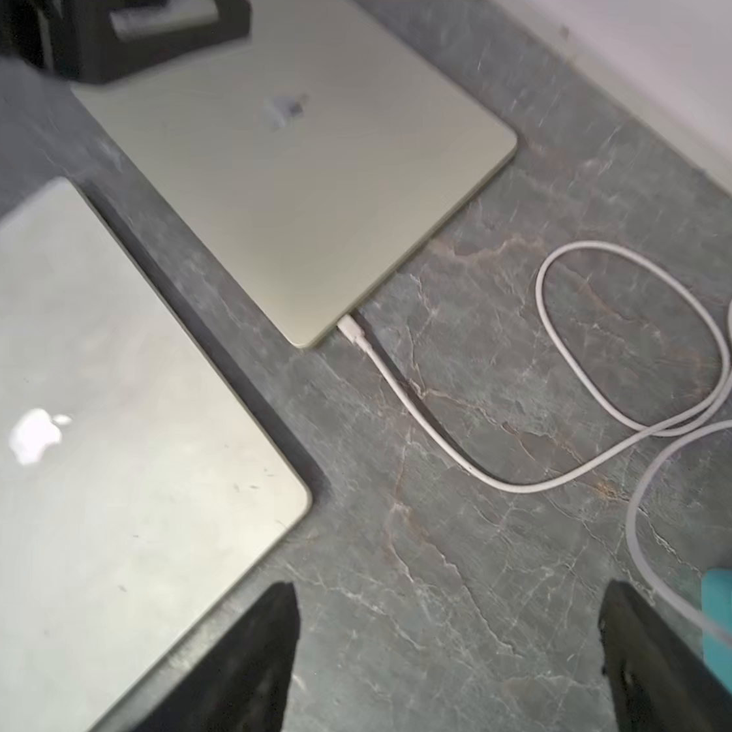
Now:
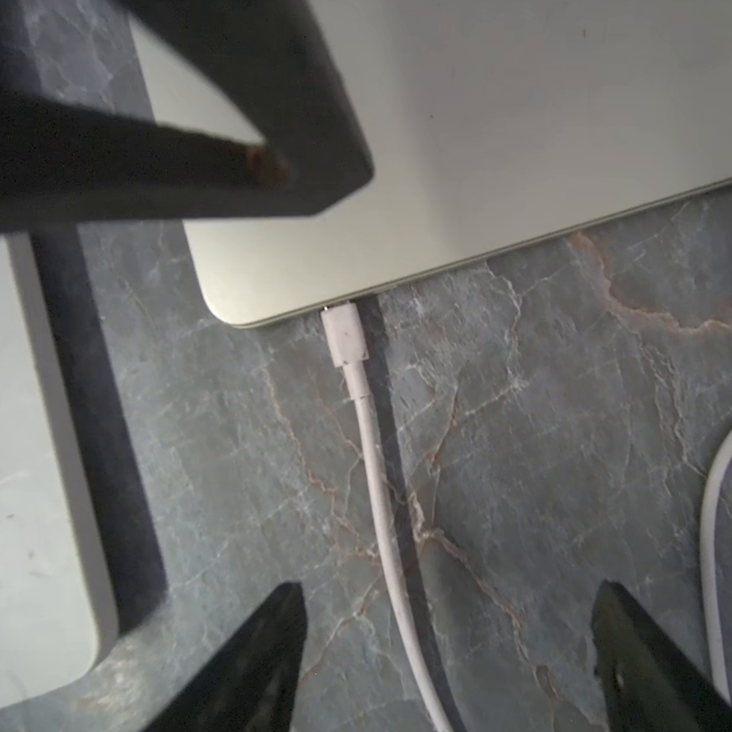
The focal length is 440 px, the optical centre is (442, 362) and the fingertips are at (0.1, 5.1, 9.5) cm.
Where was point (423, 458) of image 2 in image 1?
[408, 363]
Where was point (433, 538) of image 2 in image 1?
[428, 393]
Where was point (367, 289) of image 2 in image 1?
[352, 304]
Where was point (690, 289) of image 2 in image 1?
[490, 234]
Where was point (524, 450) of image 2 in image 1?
[451, 336]
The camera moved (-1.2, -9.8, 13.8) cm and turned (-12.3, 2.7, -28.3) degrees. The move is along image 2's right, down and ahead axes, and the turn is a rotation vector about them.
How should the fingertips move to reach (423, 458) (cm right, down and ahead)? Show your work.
In image 1: (408, 363)
Lens distortion: small
With the camera's turn undone = (408, 363) rotated by (12.3, -2.7, 28.3) degrees = (414, 249)
Disparity in y = 249 - 458 = -209 px
Pixels from centre = 249 - 362 = -113 px
Depth = (focal length × move down - pixels from centre × move ahead) / disparity = (440 × (-9.8) - (-113) × 13.8) / (-209) = (-4312 - (-1559.4)) / (-209) = -2752.6 / (-209) = 13.2 cm
Right of the camera ≈ -0.6 cm
Down from the camera ≈ 2.7 cm
From the fingertips = (right, down, depth) - fingertips = (-0.6, 2.7, 13.2) - (0.1, 5.1, 9.5) = (-0.7, -2.4, 3.7) cm
Is that point where the fingertips would close? no
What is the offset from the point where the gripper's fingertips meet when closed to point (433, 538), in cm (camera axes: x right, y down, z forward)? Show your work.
In image 1: (428, 393)
Lens distortion: small
With the camera's turn undone = (428, 393) rotated by (12.3, -2.7, 28.3) degrees = (418, 286)
Disparity in y = 286 - 538 = -252 px
Pixels from centre = 286 - 362 = -76 px
Depth = (focal length × move down - pixels from centre × move ahead) / disparity = (440 × (-9.8) - (-76) × 13.8) / (-252) = (-4312 - (-1048.8)) / (-252) = -3263.2 / (-252) = 12.9 cm
Right of the camera ≈ -0.3 cm
Down from the camera ≈ 4.8 cm
From the fingertips = (right, down, depth) - fingertips = (-0.3, 4.8, 12.9) - (0.1, 5.1, 9.5) = (-0.4, -0.3, 3.4) cm
Is that point where the fingertips would close? no
